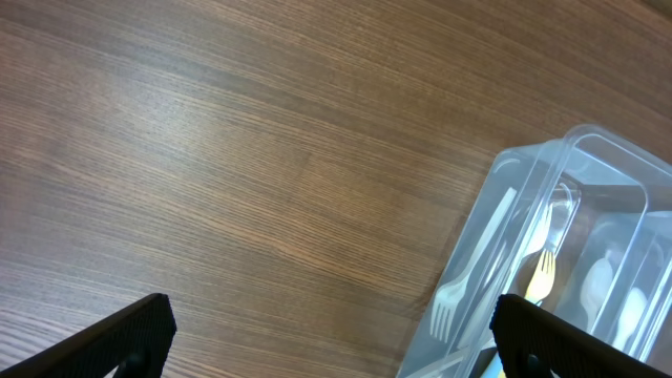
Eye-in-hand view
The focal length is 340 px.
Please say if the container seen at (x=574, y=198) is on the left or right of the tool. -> right
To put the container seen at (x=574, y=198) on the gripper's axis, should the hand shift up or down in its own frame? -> down
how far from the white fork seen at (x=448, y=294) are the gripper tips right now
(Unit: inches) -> 11.2
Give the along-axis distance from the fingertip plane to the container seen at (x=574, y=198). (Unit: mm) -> 246
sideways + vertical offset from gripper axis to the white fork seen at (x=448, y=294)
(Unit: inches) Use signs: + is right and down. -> 4.5, 6.9
